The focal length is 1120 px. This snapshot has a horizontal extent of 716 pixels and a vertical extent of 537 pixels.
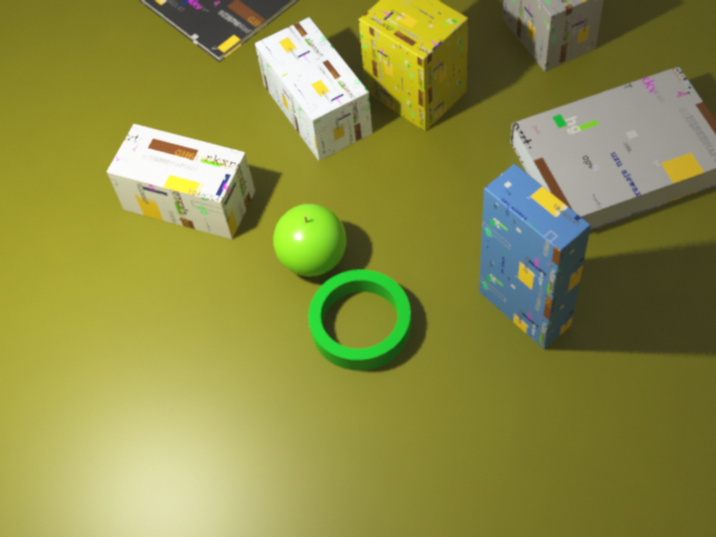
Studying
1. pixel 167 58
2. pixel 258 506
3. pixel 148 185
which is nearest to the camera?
pixel 258 506

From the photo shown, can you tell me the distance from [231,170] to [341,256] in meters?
0.142

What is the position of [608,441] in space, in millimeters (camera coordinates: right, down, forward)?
(232, 160, 1035)

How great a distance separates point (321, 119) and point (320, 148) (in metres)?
0.046

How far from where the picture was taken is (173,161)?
3.755 feet

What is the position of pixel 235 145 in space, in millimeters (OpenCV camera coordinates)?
(-135, -135, 1239)

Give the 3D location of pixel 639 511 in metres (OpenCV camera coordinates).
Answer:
(0.252, 0.218, 0.999)

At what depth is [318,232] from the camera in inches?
43.17

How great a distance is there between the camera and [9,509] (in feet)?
3.418

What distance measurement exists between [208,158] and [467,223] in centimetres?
27.4

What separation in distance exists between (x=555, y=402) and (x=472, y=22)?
1.594 feet

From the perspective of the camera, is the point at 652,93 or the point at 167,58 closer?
the point at 652,93

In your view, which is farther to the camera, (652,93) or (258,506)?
(652,93)

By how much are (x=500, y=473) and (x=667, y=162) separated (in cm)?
37.1

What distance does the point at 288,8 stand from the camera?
1.337 m

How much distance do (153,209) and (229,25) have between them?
10.64 inches

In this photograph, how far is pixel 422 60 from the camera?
1132mm

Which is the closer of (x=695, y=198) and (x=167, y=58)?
(x=695, y=198)

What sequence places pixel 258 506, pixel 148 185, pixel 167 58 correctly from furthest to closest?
pixel 167 58 > pixel 148 185 > pixel 258 506

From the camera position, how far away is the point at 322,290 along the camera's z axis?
3.642ft

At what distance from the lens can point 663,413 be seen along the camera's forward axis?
1.045 m

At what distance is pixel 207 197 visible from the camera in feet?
3.671

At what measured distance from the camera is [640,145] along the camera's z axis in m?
1.159
